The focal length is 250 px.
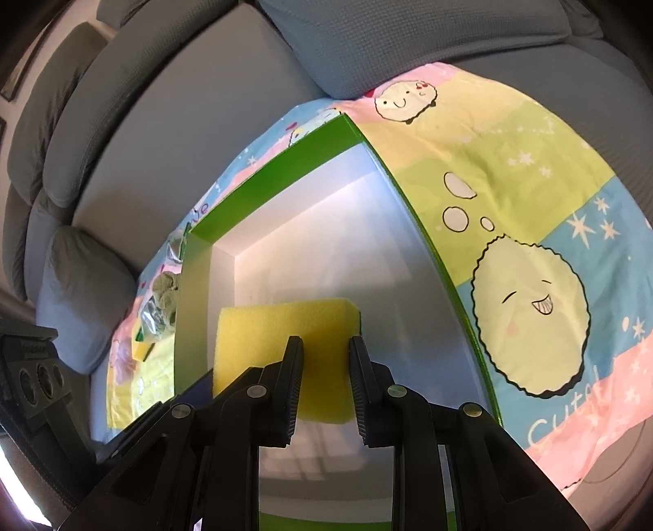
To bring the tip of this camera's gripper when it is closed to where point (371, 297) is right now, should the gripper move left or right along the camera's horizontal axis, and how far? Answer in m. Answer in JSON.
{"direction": "right", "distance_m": 0.034}

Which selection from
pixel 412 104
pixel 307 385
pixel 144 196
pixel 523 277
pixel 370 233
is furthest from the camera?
pixel 144 196

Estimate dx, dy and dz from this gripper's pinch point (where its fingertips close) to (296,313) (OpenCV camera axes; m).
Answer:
(-0.016, -0.018, 0.002)

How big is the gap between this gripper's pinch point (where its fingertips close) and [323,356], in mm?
11

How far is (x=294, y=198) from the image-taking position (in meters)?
0.245

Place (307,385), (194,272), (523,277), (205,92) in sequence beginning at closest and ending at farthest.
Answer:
(307,385)
(523,277)
(194,272)
(205,92)

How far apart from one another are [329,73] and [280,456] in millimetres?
504

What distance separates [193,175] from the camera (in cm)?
50.4

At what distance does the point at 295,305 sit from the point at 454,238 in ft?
0.421

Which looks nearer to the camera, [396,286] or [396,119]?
[396,286]

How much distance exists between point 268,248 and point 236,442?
231mm

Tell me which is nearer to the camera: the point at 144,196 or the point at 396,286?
the point at 396,286

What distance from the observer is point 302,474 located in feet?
0.502

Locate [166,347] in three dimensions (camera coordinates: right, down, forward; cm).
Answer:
(-25.6, 11.0, 34.0)

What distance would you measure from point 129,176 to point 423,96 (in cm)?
66.1

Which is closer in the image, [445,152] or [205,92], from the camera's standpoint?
[445,152]

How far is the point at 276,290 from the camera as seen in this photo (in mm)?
238

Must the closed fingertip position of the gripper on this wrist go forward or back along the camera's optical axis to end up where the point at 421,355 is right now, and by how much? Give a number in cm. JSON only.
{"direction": "forward", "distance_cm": 2.1}

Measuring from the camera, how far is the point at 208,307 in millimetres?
234

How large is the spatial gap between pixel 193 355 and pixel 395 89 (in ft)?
1.403

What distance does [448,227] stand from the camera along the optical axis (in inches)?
6.97

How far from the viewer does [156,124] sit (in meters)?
0.397

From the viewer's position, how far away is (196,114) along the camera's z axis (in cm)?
41.1

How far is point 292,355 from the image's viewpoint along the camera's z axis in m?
0.101

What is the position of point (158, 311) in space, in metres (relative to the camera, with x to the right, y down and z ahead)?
(-0.235, 0.045, 0.301)

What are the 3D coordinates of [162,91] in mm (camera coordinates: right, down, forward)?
(-359, -416, 350)

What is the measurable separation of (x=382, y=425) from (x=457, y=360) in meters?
0.098
